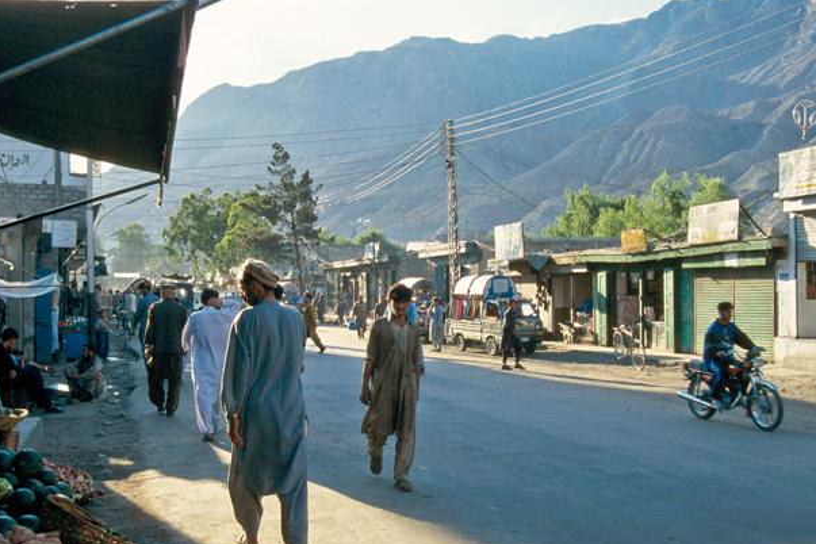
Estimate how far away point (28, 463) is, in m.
5.852
